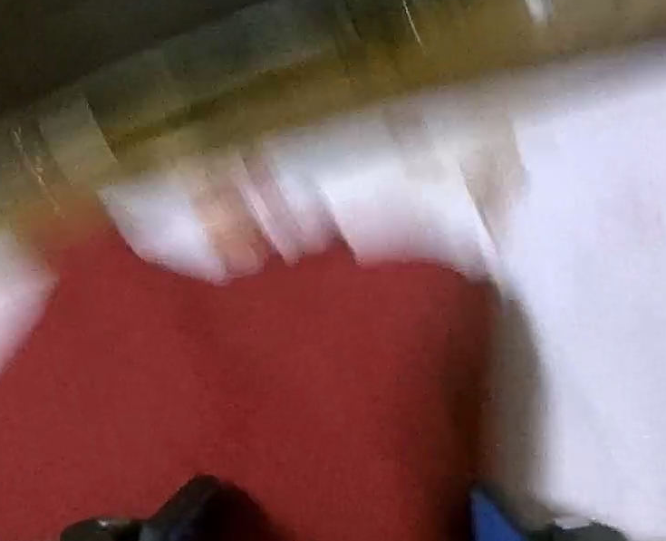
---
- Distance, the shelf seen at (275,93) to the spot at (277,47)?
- 6.9 centimeters
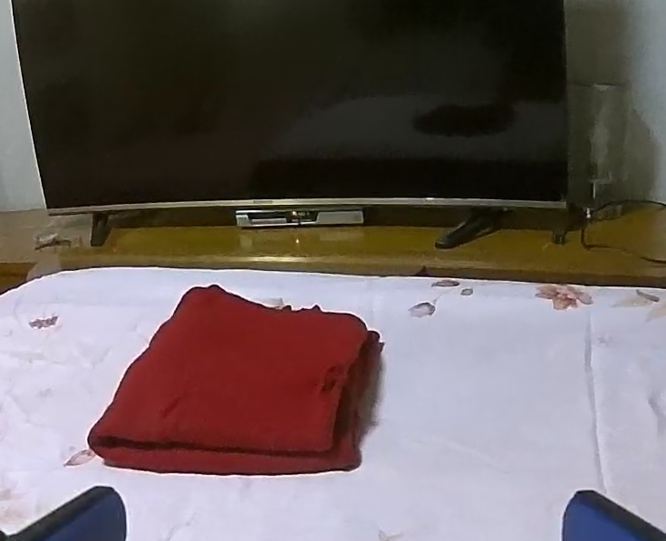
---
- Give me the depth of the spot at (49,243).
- 149.3 centimeters
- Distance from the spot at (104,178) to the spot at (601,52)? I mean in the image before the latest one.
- 65.2 centimeters
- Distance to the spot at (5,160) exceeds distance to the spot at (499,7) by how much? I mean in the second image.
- 76.8 centimeters
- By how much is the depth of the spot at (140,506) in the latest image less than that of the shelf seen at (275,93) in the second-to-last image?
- 38.7 centimeters
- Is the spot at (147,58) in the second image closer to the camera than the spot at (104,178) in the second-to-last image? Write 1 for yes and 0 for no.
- 0
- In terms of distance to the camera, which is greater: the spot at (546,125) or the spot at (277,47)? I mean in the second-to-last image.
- The spot at (277,47)
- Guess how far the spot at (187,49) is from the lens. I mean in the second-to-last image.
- 81.0 centimeters
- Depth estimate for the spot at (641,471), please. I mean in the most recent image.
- 45.1 centimeters
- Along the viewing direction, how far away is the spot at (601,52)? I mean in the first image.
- 63.1 centimeters
